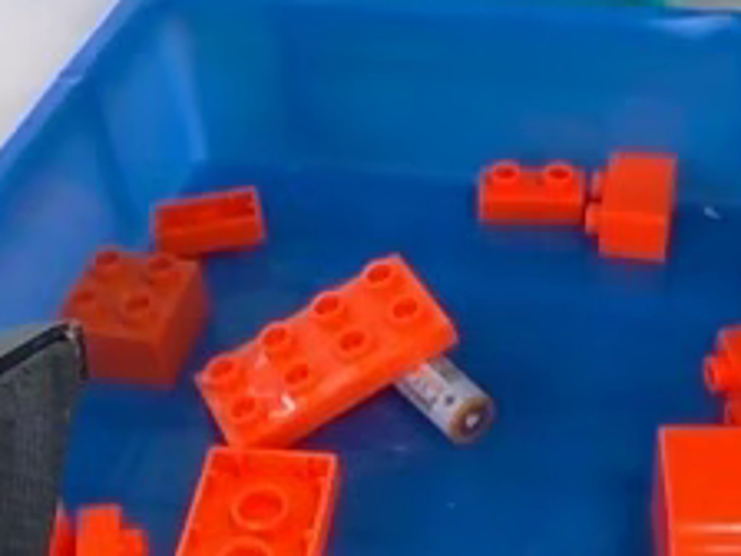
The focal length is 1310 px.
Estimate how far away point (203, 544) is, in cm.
28.2
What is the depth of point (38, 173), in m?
0.328
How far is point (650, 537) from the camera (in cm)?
28.6
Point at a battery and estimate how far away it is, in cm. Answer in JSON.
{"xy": [438, 388], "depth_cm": 31.1}
